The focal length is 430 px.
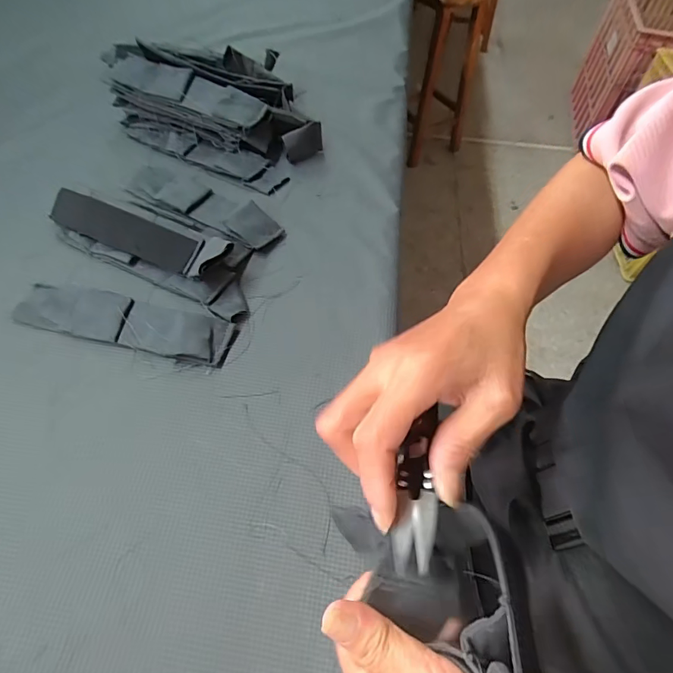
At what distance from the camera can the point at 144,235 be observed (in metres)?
0.440

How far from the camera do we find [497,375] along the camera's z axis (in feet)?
0.632

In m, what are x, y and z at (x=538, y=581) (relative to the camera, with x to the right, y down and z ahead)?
(0.123, 0.149, 0.261)

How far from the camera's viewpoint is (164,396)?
14.36 inches

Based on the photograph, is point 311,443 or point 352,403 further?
point 311,443

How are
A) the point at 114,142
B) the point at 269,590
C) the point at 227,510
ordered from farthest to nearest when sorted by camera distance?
1. the point at 114,142
2. the point at 227,510
3. the point at 269,590

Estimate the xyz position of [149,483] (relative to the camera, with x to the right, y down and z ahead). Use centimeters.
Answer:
(-14.3, 11.2, 32.6)

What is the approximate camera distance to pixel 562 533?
0.259m

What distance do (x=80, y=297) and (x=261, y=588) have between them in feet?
1.007

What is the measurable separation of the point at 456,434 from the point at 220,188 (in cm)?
44.0

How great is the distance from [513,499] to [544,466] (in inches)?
1.25

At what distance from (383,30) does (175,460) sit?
0.858 meters

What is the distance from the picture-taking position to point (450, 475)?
19.6cm

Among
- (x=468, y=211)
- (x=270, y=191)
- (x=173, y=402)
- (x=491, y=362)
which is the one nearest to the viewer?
(x=491, y=362)

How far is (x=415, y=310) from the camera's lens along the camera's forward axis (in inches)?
64.70

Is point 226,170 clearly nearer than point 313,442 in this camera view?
No

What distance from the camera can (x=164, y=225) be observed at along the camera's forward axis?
0.443m

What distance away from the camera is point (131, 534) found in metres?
0.303

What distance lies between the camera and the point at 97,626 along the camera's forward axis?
0.272 meters

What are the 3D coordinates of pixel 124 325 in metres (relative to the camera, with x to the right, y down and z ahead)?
(-0.195, -0.010, 0.393)

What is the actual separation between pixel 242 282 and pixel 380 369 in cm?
27.3

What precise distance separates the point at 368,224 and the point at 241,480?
0.312 m

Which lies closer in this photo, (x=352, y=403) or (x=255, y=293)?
(x=352, y=403)
